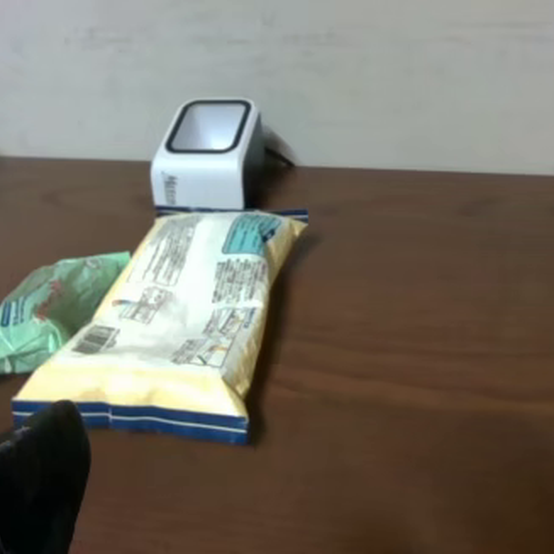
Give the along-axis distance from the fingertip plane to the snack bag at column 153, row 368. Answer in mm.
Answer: 170mm
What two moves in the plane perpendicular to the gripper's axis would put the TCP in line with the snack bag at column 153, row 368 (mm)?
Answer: left by 112mm; down by 112mm
